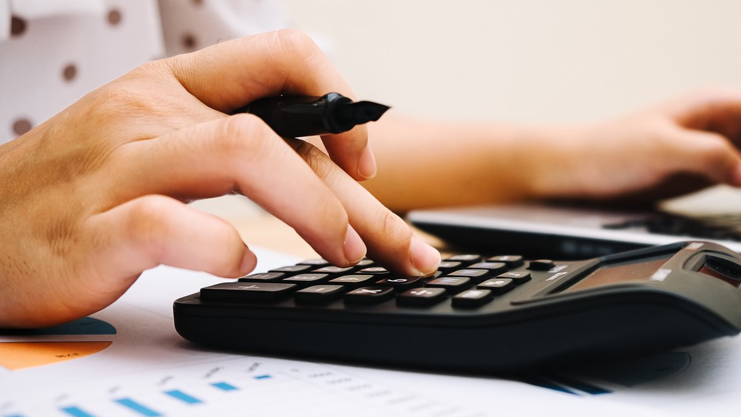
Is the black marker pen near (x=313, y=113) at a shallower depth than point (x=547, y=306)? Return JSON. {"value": false}
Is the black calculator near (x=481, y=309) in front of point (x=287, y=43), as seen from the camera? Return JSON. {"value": true}
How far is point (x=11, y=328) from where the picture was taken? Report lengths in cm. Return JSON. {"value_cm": 26.0}
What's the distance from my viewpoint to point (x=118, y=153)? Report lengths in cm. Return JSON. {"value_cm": 25.0}
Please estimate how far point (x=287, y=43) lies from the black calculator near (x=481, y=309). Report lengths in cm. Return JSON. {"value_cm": 10.1}
